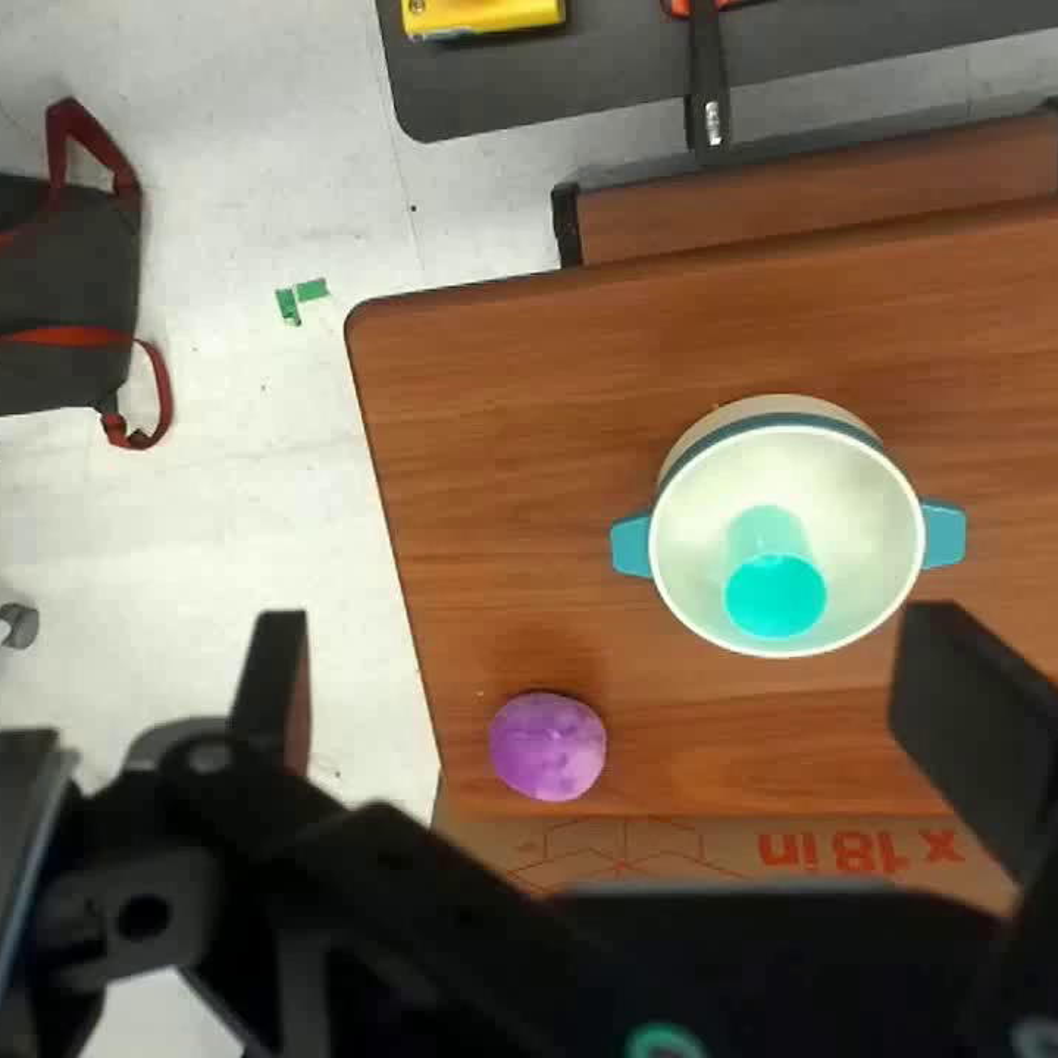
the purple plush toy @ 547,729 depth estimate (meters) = 0.619
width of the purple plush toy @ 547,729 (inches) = 2.6
